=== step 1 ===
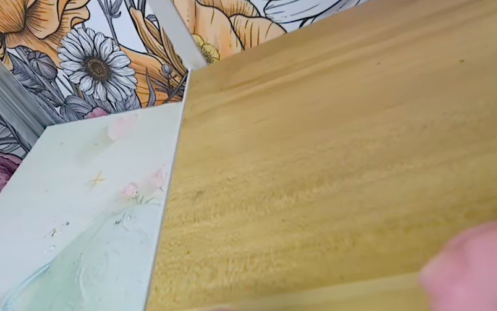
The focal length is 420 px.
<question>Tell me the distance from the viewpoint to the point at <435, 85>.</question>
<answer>15.5 cm</answer>
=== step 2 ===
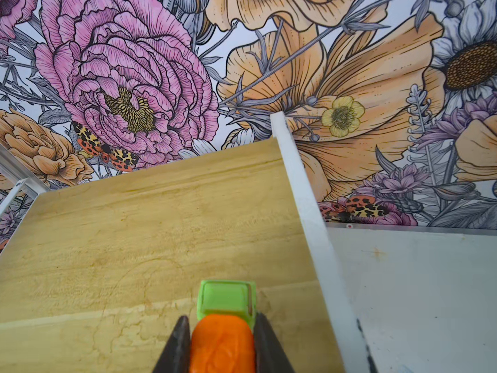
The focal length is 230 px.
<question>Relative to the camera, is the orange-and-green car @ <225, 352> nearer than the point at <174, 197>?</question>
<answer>Yes</answer>
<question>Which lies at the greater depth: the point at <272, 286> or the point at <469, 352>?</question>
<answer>The point at <469, 352></answer>
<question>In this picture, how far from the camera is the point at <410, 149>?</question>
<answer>40.9 cm</answer>
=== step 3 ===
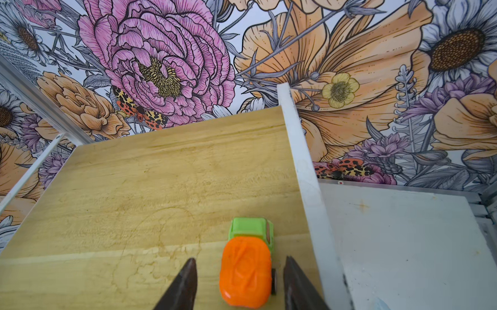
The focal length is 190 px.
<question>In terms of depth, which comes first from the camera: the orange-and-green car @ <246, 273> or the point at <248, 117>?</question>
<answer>The orange-and-green car @ <246, 273></answer>
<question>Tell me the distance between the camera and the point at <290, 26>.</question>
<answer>30.1 cm</answer>
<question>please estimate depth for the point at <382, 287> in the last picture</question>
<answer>36.5 cm</answer>
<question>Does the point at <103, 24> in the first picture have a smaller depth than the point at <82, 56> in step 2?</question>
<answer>No</answer>
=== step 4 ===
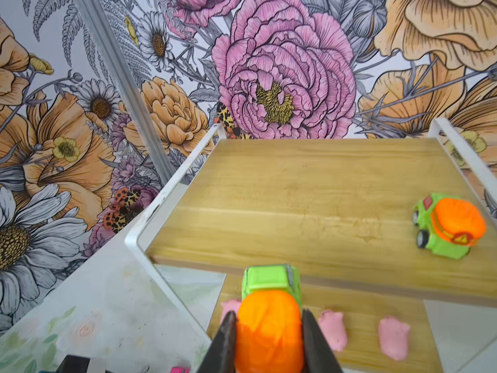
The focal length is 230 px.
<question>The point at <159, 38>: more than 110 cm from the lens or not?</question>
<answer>No</answer>
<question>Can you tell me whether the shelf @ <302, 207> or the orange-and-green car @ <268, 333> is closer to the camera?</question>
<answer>The orange-and-green car</answer>
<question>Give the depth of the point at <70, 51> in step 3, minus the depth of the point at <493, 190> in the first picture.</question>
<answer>31.1 cm</answer>
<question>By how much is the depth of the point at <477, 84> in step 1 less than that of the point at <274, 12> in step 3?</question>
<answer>14.4 cm</answer>
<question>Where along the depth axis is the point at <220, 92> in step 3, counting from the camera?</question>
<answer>41.9 cm</answer>
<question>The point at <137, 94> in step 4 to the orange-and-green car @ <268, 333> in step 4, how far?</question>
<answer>82.5 cm</answer>
